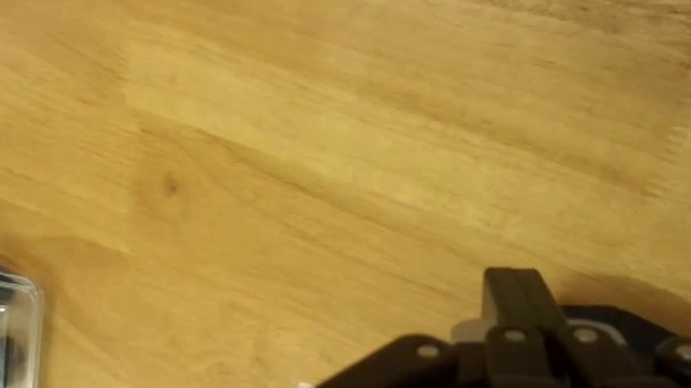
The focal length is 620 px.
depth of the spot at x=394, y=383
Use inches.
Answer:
4.2 inches
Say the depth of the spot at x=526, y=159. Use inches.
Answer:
9.2 inches
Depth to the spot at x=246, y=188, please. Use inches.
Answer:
11.6 inches
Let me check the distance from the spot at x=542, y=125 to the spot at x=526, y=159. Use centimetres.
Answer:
1.4 centimetres
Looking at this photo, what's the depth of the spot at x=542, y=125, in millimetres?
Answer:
228 millimetres
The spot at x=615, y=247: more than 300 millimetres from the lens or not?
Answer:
No
